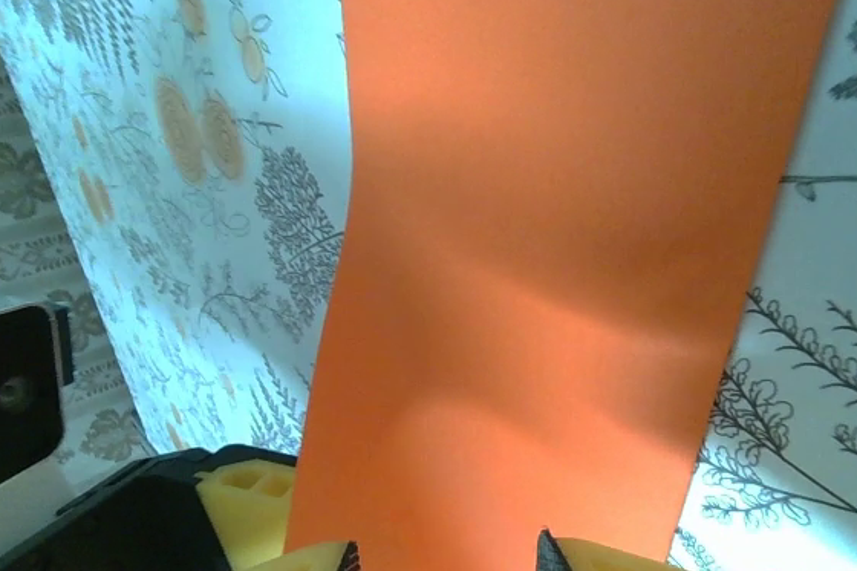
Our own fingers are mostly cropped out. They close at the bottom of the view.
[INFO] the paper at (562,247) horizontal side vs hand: Right.
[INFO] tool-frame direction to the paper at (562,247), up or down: Up.
